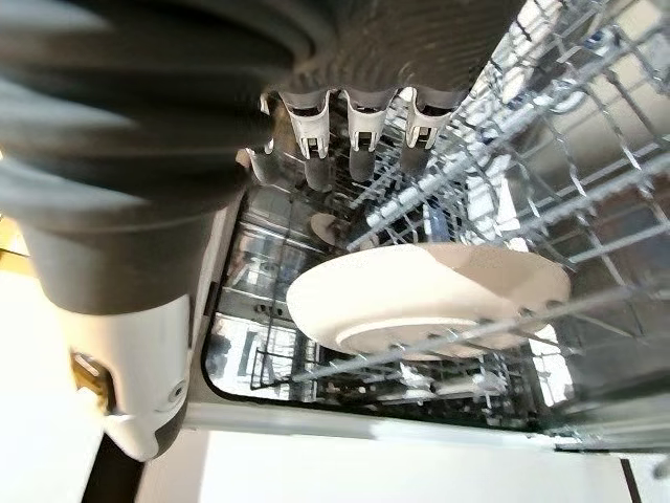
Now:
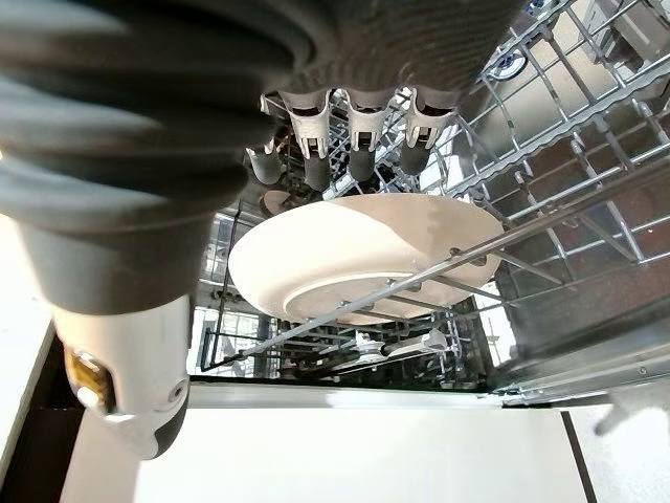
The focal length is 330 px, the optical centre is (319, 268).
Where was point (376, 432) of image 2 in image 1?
[421, 468]
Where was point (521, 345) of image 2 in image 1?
[577, 384]
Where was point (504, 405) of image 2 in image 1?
[556, 448]
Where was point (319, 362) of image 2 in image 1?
[362, 389]
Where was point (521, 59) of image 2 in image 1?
[581, 93]
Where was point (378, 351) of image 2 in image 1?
[427, 388]
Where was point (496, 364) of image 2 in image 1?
[549, 403]
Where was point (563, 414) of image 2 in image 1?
[623, 462]
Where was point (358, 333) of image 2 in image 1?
[405, 366]
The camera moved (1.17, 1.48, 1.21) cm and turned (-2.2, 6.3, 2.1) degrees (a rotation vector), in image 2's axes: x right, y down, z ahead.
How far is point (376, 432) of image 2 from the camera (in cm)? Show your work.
Same point in image 1: (421, 468)
Lens distortion: small
Without the rotation = (421, 468) rotated by (2.2, -6.3, -2.1) degrees = (387, 443)
Parallax in x = 387 - 376 = 11 px
Pixels from centre = 387 - 319 = 68 px
Depth = (focal length * move right - pixels from centre * move ahead) / parallax = (330 * 1.17 - 68 * 1.21) / 11 = (386.1 - 82.28) / 11 = 303.82 / 11 = 27.6 cm
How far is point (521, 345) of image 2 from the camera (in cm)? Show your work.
Same point in image 1: (577, 384)
Lens distortion: small
Without the rotation = (577, 384) rotated by (2.2, -6.3, -2.1) degrees = (524, 354)
Parallax in y = 354 - 345 = 9 px, too small to triangulate
Depth by eye ~ 40.2 cm
